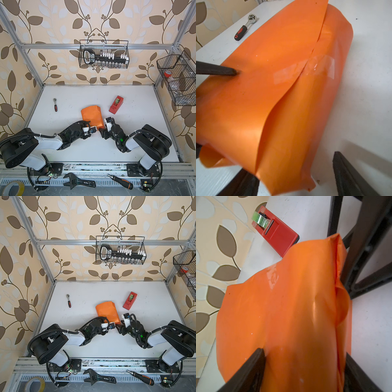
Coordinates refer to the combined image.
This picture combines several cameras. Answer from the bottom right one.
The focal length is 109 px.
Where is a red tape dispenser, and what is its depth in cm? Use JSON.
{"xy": [278, 236], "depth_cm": 23.7}
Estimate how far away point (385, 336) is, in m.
0.109
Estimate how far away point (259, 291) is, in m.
0.143
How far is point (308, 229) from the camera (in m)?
0.248
